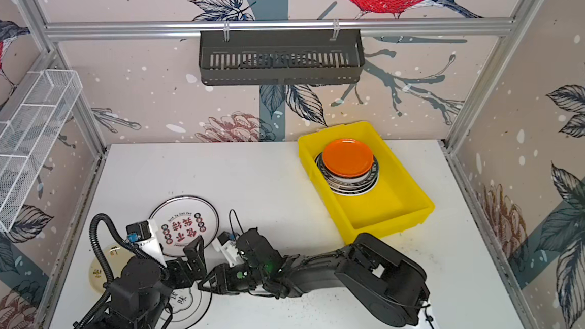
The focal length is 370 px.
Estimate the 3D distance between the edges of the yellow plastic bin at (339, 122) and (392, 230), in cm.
40.6
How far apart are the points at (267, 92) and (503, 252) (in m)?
0.818
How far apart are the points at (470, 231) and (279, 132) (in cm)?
64.4
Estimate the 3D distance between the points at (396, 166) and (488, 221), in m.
0.332
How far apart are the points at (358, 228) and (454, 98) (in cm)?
57.5
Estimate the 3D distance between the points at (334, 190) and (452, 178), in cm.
39.1
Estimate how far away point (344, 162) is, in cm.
111.5
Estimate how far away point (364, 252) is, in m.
0.623
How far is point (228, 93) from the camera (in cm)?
115.4
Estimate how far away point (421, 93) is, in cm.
115.9
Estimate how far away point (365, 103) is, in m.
1.193
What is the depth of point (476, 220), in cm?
107.2
